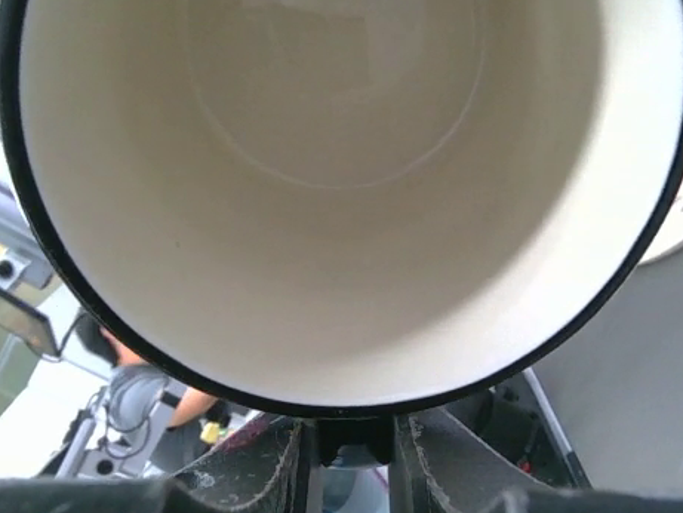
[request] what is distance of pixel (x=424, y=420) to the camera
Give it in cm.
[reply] 9.7 cm.
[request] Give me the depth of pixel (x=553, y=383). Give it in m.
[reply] 0.589 m.
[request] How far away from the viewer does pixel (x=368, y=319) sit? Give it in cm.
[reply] 11.2 cm.
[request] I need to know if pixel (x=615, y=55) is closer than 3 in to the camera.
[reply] No.
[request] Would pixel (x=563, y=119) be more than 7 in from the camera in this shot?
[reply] No.
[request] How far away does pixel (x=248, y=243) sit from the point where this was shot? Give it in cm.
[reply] 11.8 cm.
